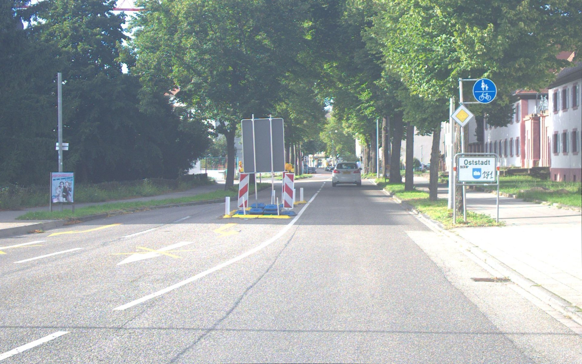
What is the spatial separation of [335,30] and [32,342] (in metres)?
50.8

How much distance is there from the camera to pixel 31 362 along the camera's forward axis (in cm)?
815

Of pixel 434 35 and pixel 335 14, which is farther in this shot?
pixel 335 14

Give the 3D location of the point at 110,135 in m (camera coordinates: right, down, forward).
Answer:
(-9.93, -2.36, 57.82)

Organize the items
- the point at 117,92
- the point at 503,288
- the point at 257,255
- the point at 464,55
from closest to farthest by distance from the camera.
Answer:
the point at 503,288, the point at 257,255, the point at 464,55, the point at 117,92

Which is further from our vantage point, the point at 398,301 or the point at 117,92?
the point at 117,92

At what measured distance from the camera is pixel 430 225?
87.5 feet

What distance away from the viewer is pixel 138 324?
10026mm

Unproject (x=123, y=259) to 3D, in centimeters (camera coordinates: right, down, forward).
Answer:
(-265, 130, 1661)

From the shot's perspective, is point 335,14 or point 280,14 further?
point 335,14

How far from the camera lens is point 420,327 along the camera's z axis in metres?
10.3

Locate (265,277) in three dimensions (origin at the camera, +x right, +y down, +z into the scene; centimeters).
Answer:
(-32, 138, 1457)

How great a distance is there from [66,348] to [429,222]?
66.0 feet

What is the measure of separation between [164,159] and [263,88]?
47.8 ft

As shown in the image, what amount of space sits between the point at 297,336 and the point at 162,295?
329 cm

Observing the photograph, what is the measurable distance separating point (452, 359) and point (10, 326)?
13.9 feet

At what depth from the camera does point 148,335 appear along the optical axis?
9.44m

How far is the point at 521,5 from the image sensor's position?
25.3m

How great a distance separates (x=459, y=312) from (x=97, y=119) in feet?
156

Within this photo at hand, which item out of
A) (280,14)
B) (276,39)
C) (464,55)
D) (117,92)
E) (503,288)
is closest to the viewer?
(503,288)

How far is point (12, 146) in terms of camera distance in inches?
1446

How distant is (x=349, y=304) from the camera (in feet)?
39.0

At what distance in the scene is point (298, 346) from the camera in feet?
29.7
